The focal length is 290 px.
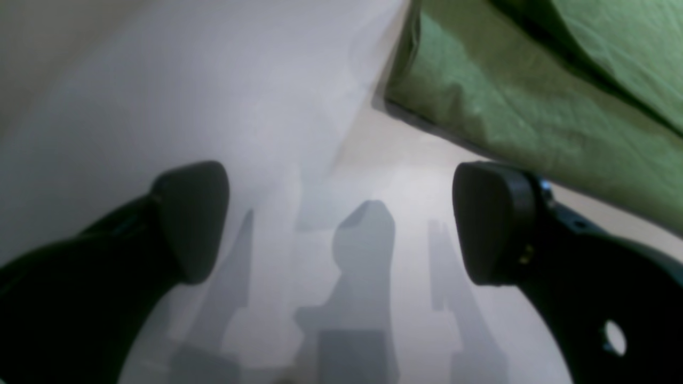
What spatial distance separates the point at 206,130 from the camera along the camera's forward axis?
149 millimetres

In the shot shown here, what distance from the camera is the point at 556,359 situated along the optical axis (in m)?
0.152

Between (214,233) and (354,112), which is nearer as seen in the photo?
(214,233)

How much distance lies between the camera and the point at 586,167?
16.8 centimetres

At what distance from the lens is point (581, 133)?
17.1 centimetres

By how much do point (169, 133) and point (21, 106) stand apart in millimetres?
73

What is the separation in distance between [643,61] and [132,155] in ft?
1.032

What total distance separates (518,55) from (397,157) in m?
0.102

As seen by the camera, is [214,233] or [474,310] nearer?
[214,233]

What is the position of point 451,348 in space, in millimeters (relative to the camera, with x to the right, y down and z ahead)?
(53, 78, 147)

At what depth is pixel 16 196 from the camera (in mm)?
134

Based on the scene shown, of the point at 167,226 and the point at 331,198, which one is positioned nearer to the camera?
the point at 167,226

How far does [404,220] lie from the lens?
0.503ft

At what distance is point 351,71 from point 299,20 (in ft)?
0.139

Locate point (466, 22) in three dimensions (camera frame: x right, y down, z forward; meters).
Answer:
(0.071, -0.104, 0.173)

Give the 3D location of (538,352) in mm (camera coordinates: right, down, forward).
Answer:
(101, 83, 151)

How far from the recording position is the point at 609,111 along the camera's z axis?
0.176 m

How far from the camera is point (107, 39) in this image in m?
0.150

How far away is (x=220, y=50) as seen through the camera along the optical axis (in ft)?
0.511

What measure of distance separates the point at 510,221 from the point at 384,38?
142 millimetres

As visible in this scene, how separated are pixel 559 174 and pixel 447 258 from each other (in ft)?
0.277
